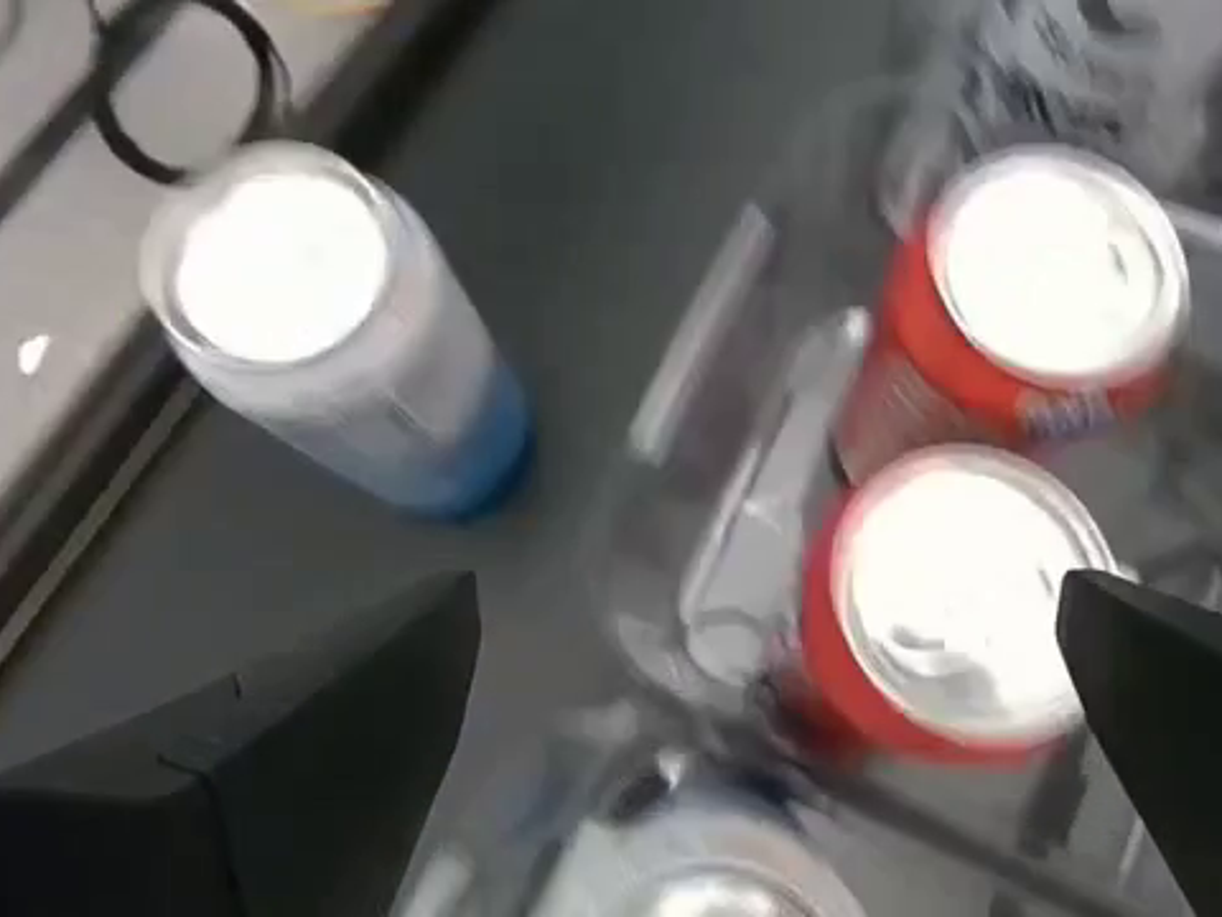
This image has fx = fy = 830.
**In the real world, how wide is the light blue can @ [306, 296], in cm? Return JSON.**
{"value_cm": 6.1}

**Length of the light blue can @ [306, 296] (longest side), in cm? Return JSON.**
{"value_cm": 12.4}

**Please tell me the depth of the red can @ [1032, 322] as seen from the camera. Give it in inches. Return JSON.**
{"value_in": 6.6}

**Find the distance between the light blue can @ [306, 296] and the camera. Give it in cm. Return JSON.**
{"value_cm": 17.8}

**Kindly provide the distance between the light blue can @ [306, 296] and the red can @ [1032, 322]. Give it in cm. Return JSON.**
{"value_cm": 15.4}

